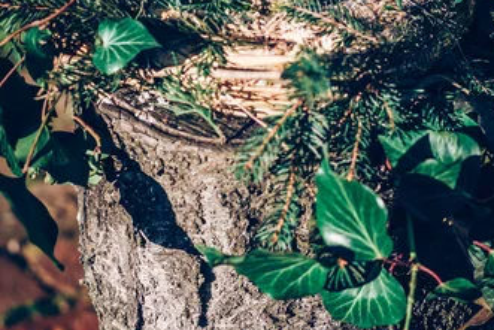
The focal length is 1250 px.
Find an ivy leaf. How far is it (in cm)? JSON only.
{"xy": [351, 217], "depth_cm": 79.6}
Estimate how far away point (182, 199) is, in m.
0.873
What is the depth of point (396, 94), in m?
0.845
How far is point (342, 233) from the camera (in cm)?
80.2
